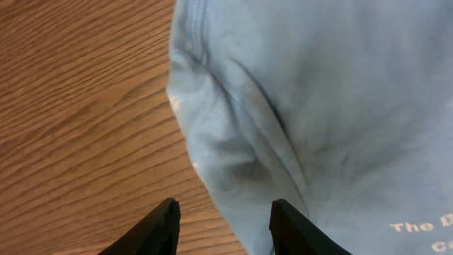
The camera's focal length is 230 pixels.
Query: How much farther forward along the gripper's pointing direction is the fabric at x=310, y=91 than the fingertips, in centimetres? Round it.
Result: 7cm along the approach axis.
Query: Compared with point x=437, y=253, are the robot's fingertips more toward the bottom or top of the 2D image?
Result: The robot's fingertips are closer to the top edge than point x=437, y=253.
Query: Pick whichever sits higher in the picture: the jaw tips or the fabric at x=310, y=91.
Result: In the picture, the fabric at x=310, y=91 appears higher than the jaw tips.
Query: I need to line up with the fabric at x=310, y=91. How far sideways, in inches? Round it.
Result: Roughly 2in to the right.
